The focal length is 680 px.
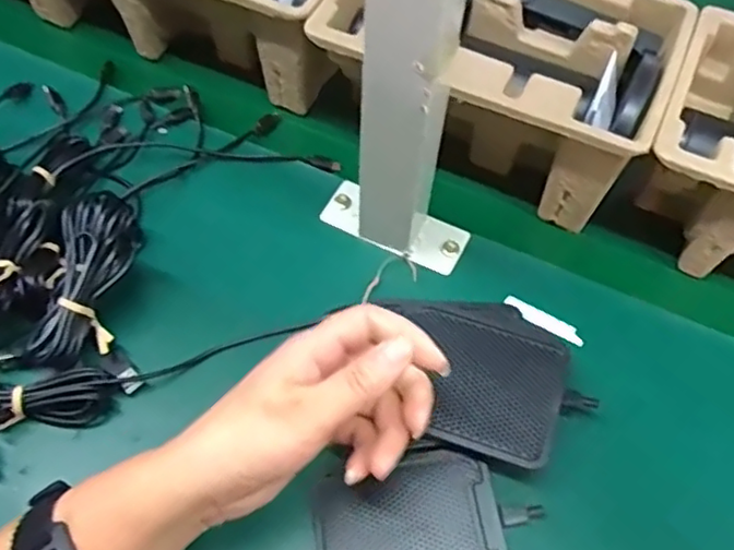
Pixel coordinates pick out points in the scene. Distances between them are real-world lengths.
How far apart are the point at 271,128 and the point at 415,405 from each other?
287 mm

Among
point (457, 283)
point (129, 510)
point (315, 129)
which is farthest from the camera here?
point (315, 129)

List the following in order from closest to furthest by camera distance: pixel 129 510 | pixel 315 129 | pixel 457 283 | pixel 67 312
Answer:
pixel 129 510 → pixel 67 312 → pixel 457 283 → pixel 315 129

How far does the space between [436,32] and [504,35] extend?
0.178m

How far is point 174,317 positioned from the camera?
0.449 meters

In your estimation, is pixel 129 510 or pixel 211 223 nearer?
pixel 129 510

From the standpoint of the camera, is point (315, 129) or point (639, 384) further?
point (315, 129)

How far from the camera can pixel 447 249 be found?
46.4 centimetres

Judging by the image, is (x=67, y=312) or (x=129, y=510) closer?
(x=129, y=510)

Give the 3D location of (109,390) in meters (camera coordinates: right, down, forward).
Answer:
(-0.152, 0.068, 0.401)

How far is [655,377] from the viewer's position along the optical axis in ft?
1.423

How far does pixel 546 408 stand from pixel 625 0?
28.1cm

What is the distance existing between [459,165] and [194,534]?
12.67 inches

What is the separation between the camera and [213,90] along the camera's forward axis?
56.6 cm

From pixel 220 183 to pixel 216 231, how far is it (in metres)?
0.038

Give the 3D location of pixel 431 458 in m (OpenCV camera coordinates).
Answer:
(0.037, 0.105, 0.386)

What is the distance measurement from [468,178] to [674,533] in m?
0.276

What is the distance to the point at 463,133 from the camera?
49.7cm

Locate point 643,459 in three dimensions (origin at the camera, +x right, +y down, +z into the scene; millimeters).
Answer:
(175, 117, 428)

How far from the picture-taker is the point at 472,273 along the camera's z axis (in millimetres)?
458

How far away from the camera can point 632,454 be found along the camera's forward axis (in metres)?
0.430

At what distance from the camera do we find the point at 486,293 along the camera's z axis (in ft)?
1.481

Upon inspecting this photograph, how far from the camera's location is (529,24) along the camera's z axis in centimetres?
48.2
